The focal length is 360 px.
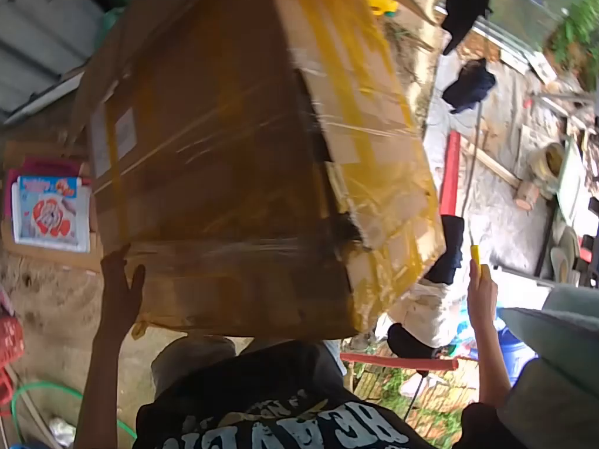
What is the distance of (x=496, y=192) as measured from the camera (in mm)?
1663

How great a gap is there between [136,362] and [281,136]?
1.426 m

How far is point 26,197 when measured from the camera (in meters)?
1.236

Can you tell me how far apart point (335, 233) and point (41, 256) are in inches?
61.83

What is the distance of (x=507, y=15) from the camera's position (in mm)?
1881

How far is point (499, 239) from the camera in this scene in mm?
1621

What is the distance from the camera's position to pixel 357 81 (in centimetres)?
46.5

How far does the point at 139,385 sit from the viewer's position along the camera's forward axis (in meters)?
1.407

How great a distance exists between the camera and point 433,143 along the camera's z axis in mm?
1633

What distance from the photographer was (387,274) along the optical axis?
0.432 m

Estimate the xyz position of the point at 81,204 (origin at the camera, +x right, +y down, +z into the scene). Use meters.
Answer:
(-0.862, -0.074, 1.247)

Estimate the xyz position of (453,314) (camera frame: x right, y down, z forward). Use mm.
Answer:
(415, 242, 886)

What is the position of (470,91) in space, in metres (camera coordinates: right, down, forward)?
(0.465, -0.347, 0.839)

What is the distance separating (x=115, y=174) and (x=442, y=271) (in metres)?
0.738

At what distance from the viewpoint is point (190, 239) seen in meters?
0.486
